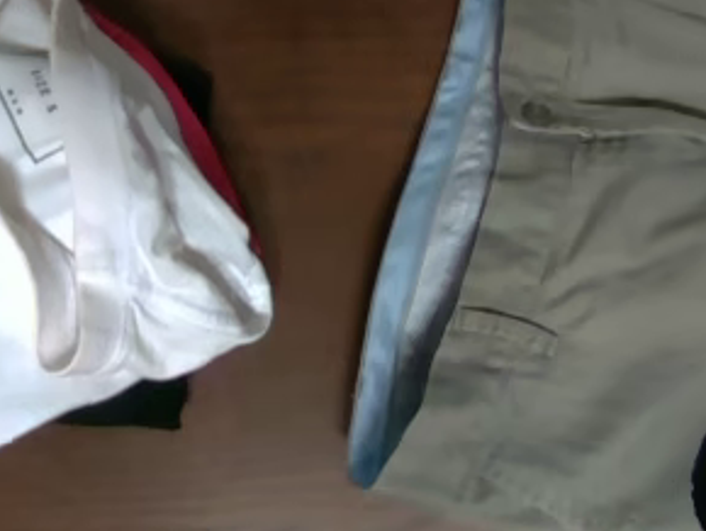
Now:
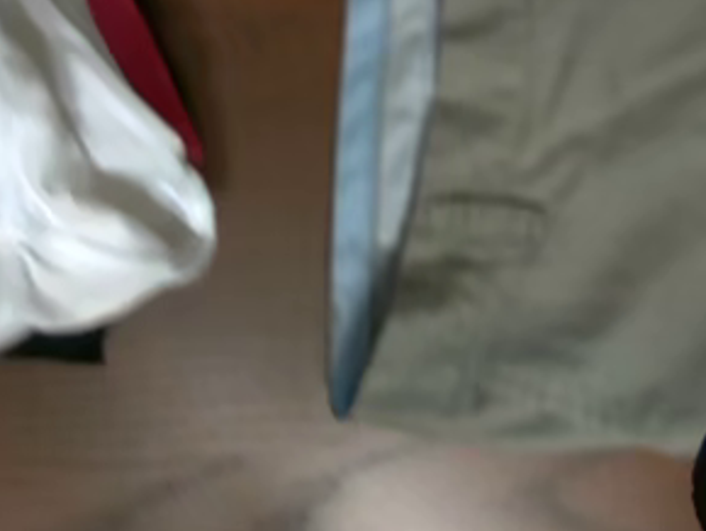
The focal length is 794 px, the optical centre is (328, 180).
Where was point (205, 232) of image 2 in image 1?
[264, 309]
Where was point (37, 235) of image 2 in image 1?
[144, 292]
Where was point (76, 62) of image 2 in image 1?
[176, 167]
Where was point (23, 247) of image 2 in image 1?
[133, 300]
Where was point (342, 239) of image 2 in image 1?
[373, 326]
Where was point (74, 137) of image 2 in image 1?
[173, 220]
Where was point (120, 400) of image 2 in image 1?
[190, 470]
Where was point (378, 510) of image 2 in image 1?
out of view
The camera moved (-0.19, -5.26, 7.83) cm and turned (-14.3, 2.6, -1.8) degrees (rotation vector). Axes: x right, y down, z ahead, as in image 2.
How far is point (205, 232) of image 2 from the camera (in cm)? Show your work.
Match in image 1: (264, 309)
Lens distortion: small
Without the rotation = (264, 309) rotated by (14.3, -2.6, 1.8) degrees = (227, 107)
Disparity in y = 107 - 232 = -125 px
Pixels from centre = 107 - 180 = -73 px
Depth = (focal length * move down - pixels from centre * move ahead) / disparity = (794 * (-5.26) - (-73) * 7.83) / (-125) = (-4176.44 - (-571.59)) / (-125) = -3604.85 / (-125) = 28.8 cm
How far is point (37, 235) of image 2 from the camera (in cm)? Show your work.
Match in image 1: (144, 292)
Lens distortion: small
Without the rotation = (144, 292) rotated by (14.3, -2.6, 1.8) degrees = (106, 86)
Disparity in y = 86 - 235 = -149 px
Pixels from centre = 86 - 180 = -94 px
Depth = (focal length * move down - pixels from centre * move ahead) / disparity = (794 * (-5.26) - (-94) * 7.83) / (-149) = (-4176.44 - (-736.02)) / (-149) = -3440.42 / (-149) = 23.1 cm
